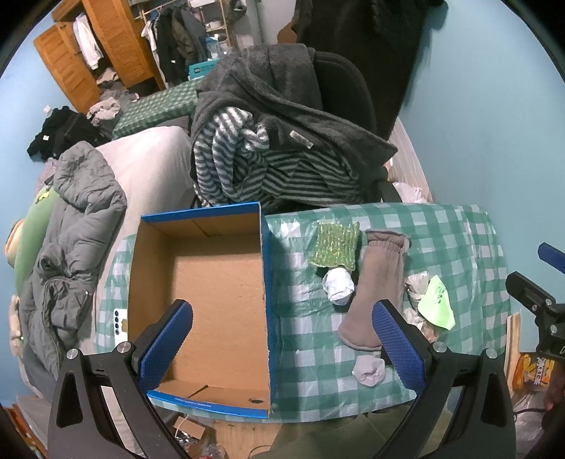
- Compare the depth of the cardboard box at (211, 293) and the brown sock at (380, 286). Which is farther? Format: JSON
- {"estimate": "cardboard box"}
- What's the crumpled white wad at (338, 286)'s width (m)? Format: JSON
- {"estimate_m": 0.047}
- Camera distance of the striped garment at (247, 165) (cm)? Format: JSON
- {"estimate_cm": 54.9}
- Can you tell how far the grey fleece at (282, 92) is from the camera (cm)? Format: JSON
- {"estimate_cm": 42.3}
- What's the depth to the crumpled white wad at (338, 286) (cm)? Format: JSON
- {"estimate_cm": 31.7}
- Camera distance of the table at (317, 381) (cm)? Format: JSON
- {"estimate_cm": 31.0}
